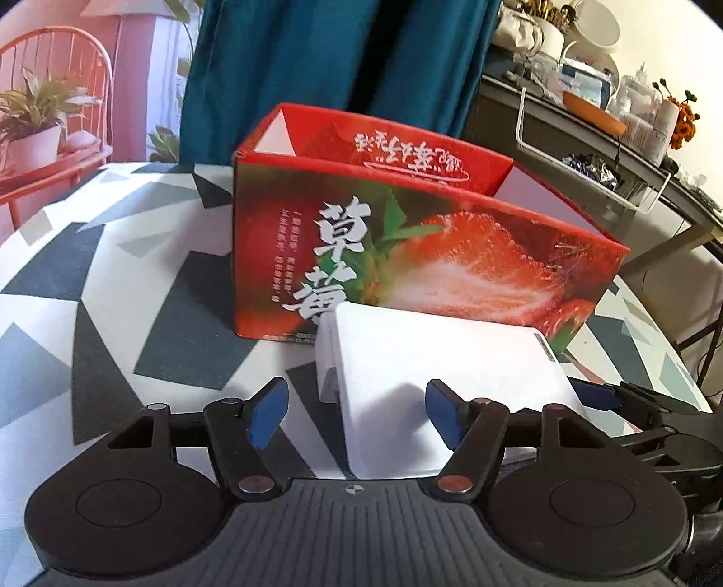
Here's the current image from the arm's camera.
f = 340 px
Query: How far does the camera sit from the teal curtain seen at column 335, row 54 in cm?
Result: 37.3
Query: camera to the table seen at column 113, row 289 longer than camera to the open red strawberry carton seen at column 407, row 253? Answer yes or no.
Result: yes
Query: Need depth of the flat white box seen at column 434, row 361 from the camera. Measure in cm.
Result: 18.5
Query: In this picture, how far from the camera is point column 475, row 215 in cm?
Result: 18.3
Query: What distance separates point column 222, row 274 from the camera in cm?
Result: 27.6
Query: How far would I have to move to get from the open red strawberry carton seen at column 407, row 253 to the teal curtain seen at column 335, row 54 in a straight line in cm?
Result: 36.8
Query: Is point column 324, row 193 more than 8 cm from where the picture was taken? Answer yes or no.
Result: yes
